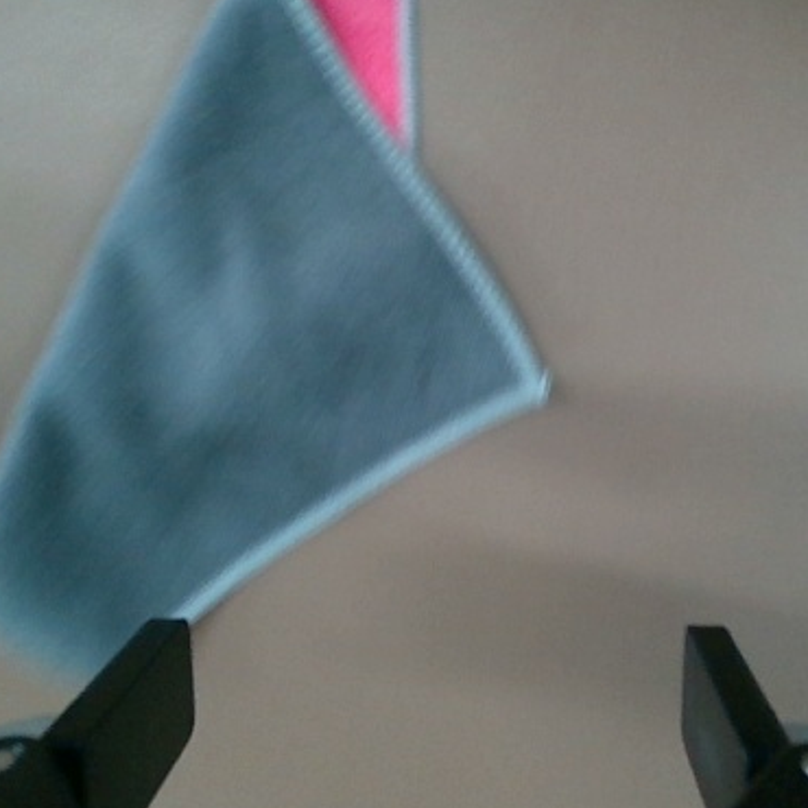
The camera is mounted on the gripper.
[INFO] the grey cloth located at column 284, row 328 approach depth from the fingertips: 5.4 in.
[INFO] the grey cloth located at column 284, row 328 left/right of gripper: Left.
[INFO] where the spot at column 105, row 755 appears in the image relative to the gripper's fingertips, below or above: Below.
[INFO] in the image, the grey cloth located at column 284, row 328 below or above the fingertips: Above.
